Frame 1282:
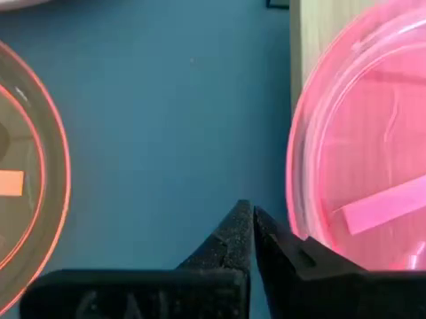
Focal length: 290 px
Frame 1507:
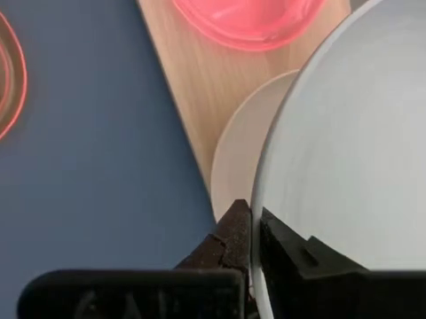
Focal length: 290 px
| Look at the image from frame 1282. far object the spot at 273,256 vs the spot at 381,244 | The spot at 381,244. |
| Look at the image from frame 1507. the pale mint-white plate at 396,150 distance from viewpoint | 14 cm. |
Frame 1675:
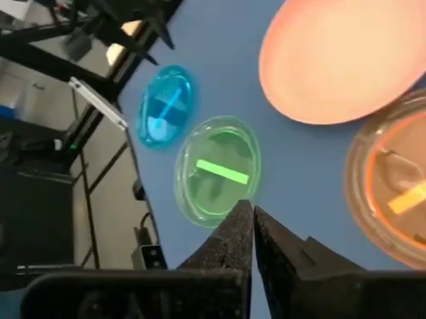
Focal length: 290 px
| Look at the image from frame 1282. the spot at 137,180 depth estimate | 15 cm. |
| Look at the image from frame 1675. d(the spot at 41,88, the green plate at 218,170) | 462 cm. |
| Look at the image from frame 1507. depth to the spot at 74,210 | 28 cm. |
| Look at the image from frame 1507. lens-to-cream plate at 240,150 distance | 27 cm. |
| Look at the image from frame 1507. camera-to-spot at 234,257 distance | 6 cm. |
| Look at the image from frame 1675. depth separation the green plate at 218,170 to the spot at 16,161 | 30 cm. |
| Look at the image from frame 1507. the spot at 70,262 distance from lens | 29 cm. |
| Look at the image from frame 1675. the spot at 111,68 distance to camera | 70 cm. |
